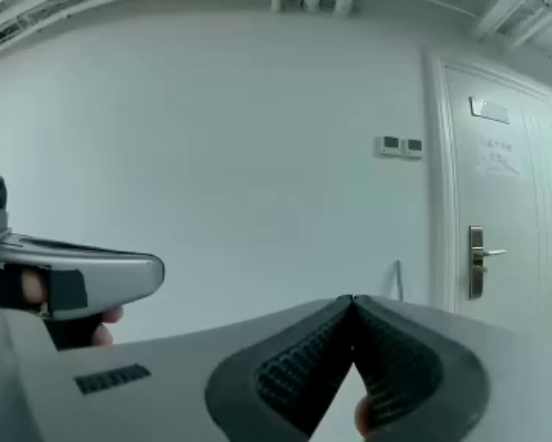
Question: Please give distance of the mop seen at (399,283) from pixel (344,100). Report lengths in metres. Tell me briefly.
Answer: The mop seen at (399,283) and pixel (344,100) are 0.829 metres apart.

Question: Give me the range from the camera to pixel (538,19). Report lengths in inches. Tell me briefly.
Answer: Along the camera's viewing axis, pixel (538,19) is 18.1 inches out.

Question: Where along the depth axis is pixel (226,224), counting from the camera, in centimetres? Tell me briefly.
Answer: From the viewpoint of this photo, pixel (226,224) is 93.3 centimetres away.

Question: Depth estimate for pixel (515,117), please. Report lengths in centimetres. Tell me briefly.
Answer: The distance from the camera to pixel (515,117) is 79.2 centimetres.

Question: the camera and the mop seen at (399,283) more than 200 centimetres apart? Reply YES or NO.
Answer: NO

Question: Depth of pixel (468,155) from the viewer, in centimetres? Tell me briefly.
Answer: The range from the camera to pixel (468,155) is 83.4 centimetres.

